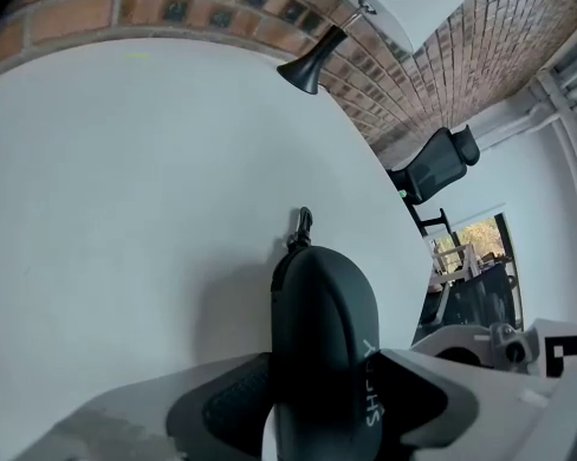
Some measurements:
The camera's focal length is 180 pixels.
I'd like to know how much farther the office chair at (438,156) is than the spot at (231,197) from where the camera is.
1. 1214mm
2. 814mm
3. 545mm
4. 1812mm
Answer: 2.
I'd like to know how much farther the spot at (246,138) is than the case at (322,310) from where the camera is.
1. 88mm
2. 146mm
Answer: 1.
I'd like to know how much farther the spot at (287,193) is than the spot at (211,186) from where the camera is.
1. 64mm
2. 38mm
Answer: 2.
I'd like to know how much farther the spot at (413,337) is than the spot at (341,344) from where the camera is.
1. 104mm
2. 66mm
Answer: 1.
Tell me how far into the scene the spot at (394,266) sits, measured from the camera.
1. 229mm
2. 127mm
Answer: 1.
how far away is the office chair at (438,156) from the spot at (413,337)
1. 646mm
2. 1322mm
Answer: 2.
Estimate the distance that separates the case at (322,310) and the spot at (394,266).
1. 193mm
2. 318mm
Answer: 1.
